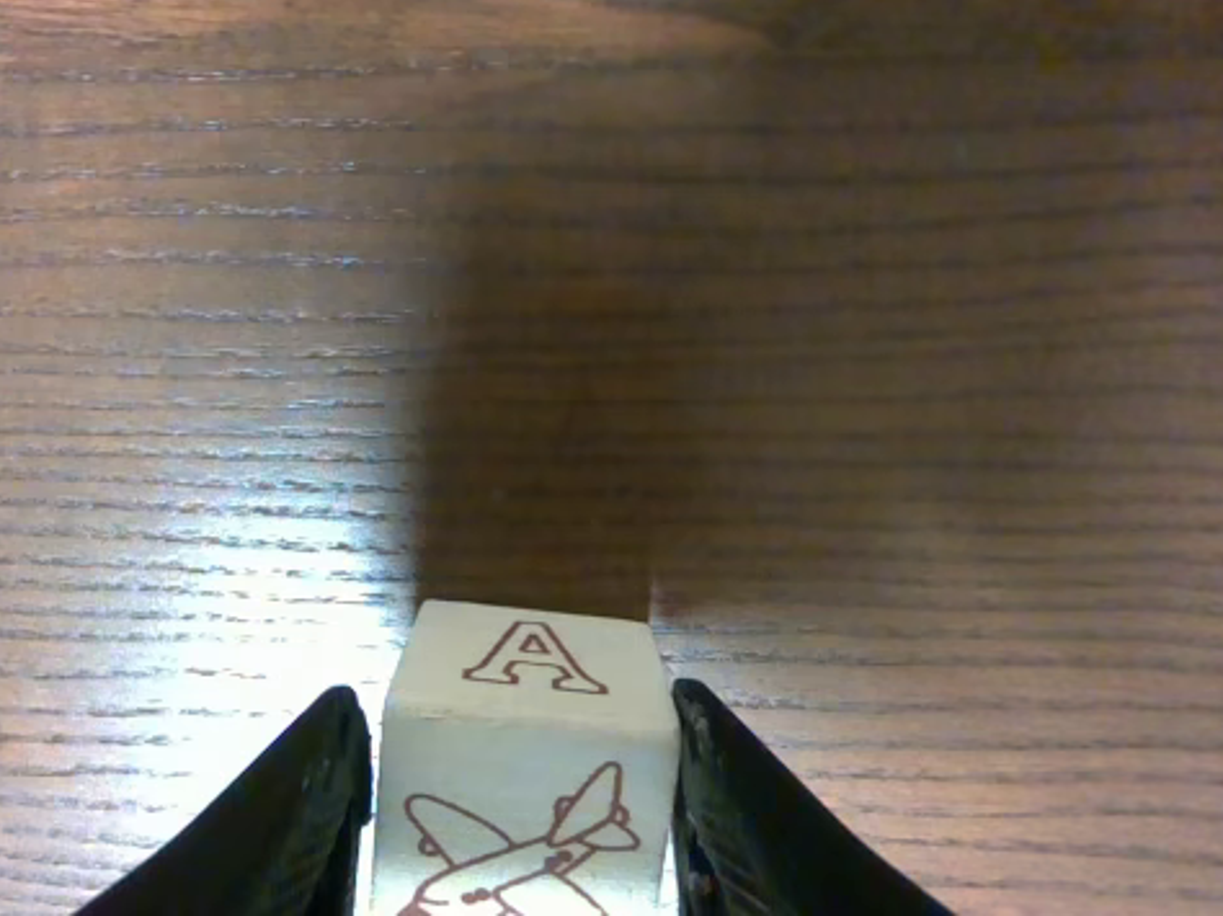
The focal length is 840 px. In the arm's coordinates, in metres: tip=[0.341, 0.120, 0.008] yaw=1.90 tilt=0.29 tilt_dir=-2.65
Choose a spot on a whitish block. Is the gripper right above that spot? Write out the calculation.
Whitish block: pixel (527, 718)
Spot straight below the gripper: (499, 755)
Error right in the picture ≈ 0.003 m
Error up in the picture ≈ 0.009 m
Picture right, in the arm's axes = (cos(yaw), sin(yaw)) = (cos(1.90), sin(1.90)) = (-0.323, 0.946)
Picture up, in the arm's axes = (-sin(yaw), cos(yaw)) = (-0.946, -0.323)
Move = error right × picture right + error up × picture up = 0.003 × (-0.323, 0.946) + 0.009 × (-0.946, -0.323) = (-0.009, 0.000) m
New position = tip + move = (0.341, 0.120) + (-0.009, 0.000) = (0.332, 0.120) m
Length of the move = √((-0.009)² + 0.000²) = 0.009 m
Lined up (within 0.02 m)? 0.009 < 0.02, so yes
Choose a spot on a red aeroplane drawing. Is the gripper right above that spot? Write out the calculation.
Red aeroplane drawing: pixel (504, 878)
Spot straight below the gripper: (499, 755)
Error right in the picture ≈ 0.001 m
Error up in the picture ≈ -0.007 m
Picture right, in the arm's axes = (cos(yaw), sin(yaw)) = (cos(1.90), sin(1.90)) = (-0.323, 0.946)
Picture up, in the arm's axes = (-sin(yaw), cos(yaw)) = (-0.946, -0.323)
Move = error right × picture right + error up × picture up = 0.001 × (-0.323, 0.946) + (-0.007) × (-0.946, -0.323) = (0.006, 0.003) m
New position = tip + move = (0.341, 0.120) + (0.006, 0.003) = (0.347, 0.123) m
Length of the move = √(0.006² + 0.003²) = 0.007 m
Lined up (within 0.02 m)? 0.007 < 0.02, so yes
